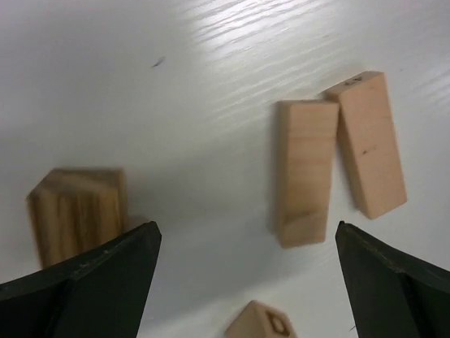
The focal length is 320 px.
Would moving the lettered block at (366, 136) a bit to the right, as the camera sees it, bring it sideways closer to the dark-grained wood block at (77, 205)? No.
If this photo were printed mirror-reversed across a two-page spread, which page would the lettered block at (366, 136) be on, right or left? Left.
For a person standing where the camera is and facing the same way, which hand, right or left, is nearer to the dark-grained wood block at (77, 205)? Left.
